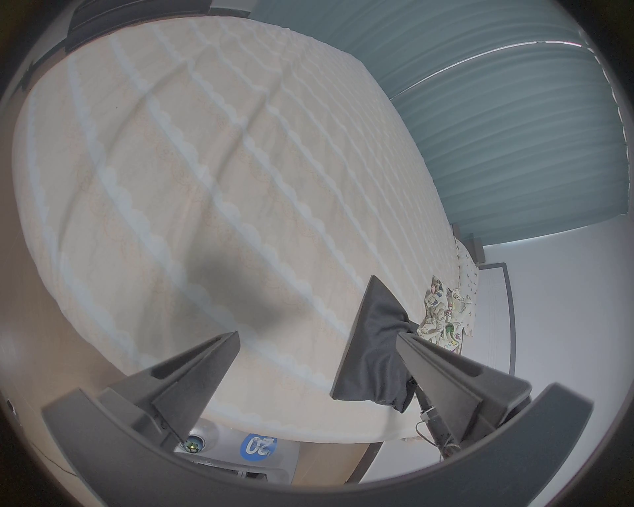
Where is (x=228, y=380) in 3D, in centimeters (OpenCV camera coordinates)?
(-8.0, 11.6, 12.4)

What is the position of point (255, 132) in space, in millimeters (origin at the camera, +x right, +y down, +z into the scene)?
(-75, -151, 182)

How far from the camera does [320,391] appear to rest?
0.184 m

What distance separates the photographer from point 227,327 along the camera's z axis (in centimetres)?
13.5

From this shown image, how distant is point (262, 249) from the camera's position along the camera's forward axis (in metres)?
0.171

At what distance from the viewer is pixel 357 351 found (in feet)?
0.700

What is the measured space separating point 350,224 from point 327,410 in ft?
0.922

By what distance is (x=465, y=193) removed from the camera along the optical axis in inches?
47.12

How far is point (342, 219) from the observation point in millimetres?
262

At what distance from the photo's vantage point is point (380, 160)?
1.341ft

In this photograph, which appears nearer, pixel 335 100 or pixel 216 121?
pixel 216 121

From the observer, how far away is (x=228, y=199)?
154mm

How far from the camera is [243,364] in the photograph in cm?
13.6

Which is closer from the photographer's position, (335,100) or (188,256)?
(188,256)

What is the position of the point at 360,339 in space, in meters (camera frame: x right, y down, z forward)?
(0.063, 0.122, 0.222)

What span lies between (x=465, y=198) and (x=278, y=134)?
1798 millimetres

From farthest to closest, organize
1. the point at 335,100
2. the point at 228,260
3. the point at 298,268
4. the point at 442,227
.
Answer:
1. the point at 442,227
2. the point at 335,100
3. the point at 298,268
4. the point at 228,260

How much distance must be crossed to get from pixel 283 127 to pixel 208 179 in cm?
14.3

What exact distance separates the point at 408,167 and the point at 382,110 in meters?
0.285

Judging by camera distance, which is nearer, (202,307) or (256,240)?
(202,307)

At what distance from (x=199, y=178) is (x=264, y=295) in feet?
0.431

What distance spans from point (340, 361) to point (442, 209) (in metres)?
1.319

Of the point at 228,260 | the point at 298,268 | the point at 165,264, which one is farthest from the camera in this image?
the point at 298,268
